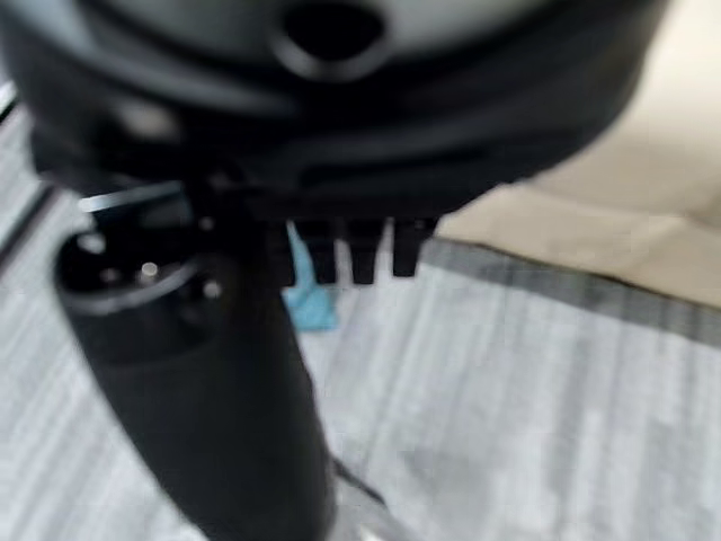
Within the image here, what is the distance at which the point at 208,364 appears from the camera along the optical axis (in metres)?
0.070

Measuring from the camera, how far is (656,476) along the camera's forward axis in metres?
0.520

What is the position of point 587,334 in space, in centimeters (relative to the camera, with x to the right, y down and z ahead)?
(40.5, 9.3, 60.6)

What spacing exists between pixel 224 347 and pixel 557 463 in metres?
0.651

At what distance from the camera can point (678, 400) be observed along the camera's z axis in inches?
21.57

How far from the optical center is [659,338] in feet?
1.914

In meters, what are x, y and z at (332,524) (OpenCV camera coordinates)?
(-0.010, 0.089, 0.125)

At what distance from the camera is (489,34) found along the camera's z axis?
0.044 meters

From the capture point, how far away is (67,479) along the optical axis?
693mm

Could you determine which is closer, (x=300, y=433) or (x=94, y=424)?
(x=300, y=433)

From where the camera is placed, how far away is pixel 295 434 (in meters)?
0.094

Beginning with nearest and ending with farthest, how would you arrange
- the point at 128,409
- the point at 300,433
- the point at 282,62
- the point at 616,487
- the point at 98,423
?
the point at 282,62 < the point at 128,409 < the point at 300,433 < the point at 616,487 < the point at 98,423

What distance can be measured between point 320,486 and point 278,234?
8.2cm

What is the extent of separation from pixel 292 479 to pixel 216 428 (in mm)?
34

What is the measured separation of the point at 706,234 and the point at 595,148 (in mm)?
214

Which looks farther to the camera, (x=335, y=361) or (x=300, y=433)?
(x=335, y=361)

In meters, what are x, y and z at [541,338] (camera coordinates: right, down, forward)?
(0.328, 0.103, 0.615)

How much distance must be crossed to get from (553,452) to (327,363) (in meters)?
0.414

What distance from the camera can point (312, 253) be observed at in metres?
0.128

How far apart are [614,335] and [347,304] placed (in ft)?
1.599

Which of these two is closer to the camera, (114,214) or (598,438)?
(114,214)

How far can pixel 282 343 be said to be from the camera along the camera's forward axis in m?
0.085

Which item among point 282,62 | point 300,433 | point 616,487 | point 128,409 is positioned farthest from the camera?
point 616,487
